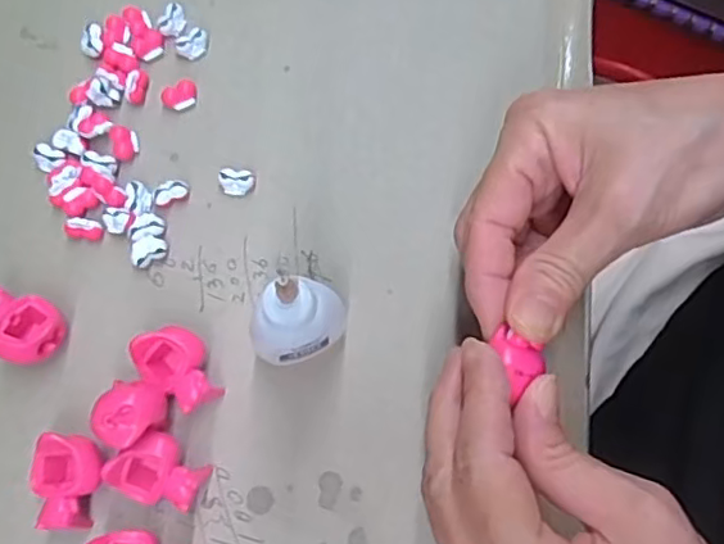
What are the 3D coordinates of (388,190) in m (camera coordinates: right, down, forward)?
(0.011, -0.034, 0.303)

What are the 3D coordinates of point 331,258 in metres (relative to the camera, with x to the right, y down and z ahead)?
(-0.012, -0.005, 0.298)

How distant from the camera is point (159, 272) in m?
0.29

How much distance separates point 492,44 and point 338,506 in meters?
0.20

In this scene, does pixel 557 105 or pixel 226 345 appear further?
pixel 226 345

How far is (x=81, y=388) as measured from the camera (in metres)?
0.28

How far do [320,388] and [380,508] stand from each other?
51mm

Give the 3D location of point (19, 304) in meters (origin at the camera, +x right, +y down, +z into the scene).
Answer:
(-0.129, 0.012, 0.277)

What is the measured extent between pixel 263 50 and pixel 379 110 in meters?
0.06

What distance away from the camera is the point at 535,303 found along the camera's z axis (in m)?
0.23

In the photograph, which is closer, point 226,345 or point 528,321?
point 528,321

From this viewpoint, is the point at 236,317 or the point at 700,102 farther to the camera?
the point at 236,317

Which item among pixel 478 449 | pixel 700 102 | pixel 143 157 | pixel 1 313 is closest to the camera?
pixel 478 449

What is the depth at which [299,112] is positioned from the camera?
313 mm

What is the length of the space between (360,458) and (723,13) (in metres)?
0.48

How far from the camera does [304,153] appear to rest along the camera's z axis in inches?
12.11

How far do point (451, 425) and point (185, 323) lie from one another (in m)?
0.12

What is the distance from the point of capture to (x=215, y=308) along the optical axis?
293 millimetres

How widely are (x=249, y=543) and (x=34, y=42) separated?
23.0 cm

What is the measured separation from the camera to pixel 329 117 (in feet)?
1.02

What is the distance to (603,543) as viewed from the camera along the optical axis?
206 millimetres

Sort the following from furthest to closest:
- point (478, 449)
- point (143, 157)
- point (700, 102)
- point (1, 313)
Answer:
point (143, 157) → point (1, 313) → point (700, 102) → point (478, 449)

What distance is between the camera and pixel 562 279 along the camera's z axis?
23.6 cm
